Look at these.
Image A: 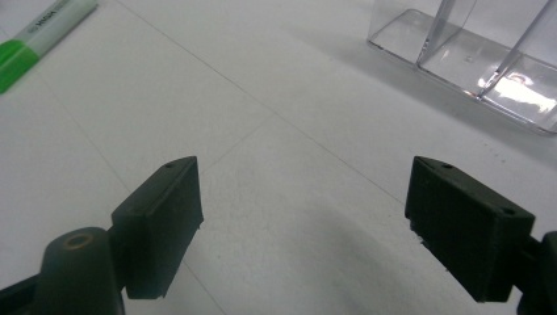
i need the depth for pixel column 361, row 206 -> 14.3 centimetres
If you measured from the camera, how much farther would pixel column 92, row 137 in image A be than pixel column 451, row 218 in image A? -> 10.3 centimetres
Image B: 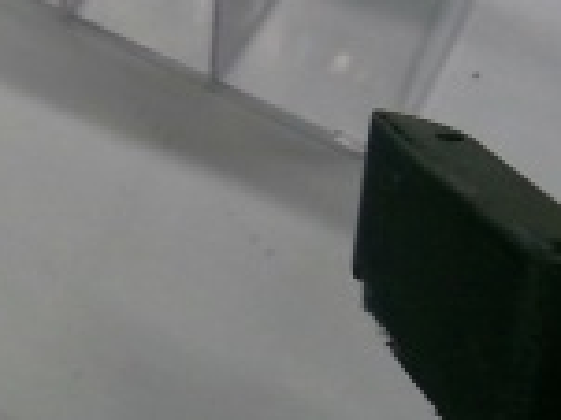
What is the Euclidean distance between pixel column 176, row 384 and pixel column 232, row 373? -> 1.1 centimetres
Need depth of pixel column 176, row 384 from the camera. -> 16.3 centimetres
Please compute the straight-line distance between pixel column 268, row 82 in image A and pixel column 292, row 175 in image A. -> 7.4 centimetres
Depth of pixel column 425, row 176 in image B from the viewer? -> 9.1 centimetres
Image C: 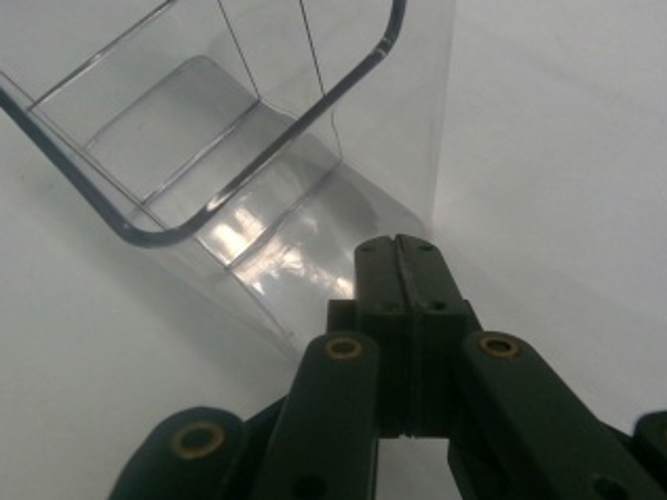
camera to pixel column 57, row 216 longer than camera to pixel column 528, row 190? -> yep
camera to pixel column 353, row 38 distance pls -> 18.4 centimetres
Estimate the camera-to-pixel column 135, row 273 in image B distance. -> 17.1 centimetres
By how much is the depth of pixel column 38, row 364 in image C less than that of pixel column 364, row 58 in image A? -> 5.5 centimetres
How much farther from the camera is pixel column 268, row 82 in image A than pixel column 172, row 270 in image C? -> 4.3 centimetres
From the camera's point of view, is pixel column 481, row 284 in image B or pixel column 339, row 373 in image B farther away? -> pixel column 339, row 373 in image B
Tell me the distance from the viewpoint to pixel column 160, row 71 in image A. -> 20.7 centimetres
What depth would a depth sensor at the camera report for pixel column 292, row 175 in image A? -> 15.5 centimetres
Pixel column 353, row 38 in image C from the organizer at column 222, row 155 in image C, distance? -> 7.2 centimetres
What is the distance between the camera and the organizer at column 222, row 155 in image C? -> 16.7 centimetres
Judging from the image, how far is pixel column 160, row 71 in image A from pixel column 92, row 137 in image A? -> 6.5 centimetres
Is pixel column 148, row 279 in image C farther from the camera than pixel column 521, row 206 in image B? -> yep
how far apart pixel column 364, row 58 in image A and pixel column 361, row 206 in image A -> 11.1 centimetres
